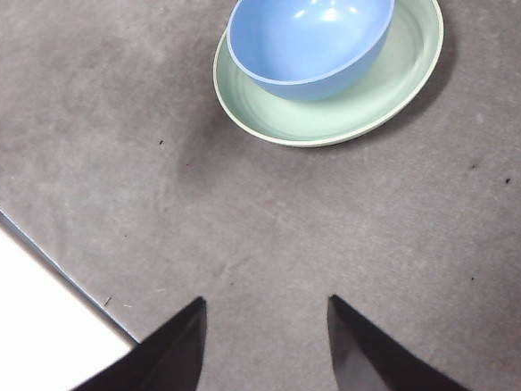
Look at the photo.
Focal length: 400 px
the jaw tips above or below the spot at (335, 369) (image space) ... above
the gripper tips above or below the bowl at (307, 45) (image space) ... below
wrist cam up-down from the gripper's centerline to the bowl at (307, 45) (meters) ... up by 0.082
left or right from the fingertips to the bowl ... right
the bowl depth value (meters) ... 0.375
